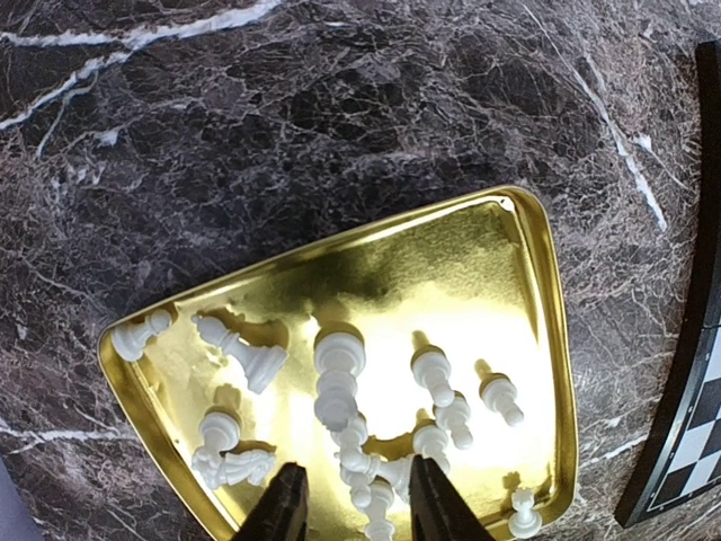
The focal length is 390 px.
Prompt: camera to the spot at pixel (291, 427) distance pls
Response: From the viewpoint of this photo, the spot at pixel (291, 427) is 15.0 cm away.

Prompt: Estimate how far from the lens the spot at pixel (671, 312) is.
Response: The depth of the spot at pixel (671, 312) is 14.8 cm.

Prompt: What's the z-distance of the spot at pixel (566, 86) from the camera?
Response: The spot at pixel (566, 86) is at a depth of 12.4 cm.

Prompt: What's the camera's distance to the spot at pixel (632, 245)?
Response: The estimated depth of the spot at pixel (632, 245) from the camera is 13.9 cm.

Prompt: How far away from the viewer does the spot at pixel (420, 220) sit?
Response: From the lens, the spot at pixel (420, 220) is about 13.3 cm away.

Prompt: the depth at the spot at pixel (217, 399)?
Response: From the viewpoint of this photo, the spot at pixel (217, 399) is 14.5 cm away.

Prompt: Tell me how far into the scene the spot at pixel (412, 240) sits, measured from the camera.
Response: From where the picture was taken, the spot at pixel (412, 240) is about 13.4 cm away.

